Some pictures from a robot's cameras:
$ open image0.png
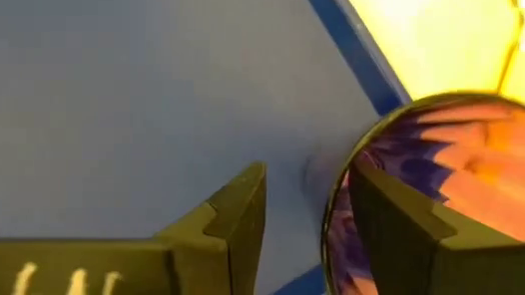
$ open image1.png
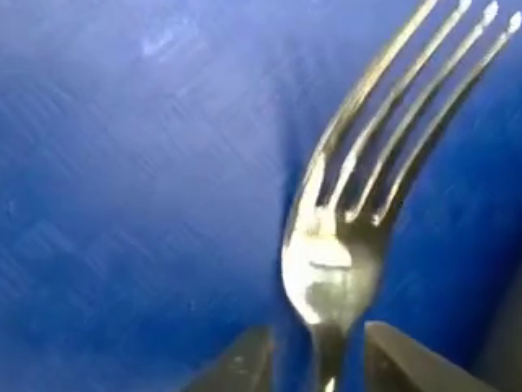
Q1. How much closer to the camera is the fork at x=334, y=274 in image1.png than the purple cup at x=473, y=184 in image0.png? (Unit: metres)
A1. 0.14 m

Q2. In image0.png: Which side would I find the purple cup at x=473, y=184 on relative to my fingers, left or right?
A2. Right

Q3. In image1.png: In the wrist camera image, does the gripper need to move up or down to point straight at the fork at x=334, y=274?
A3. Up

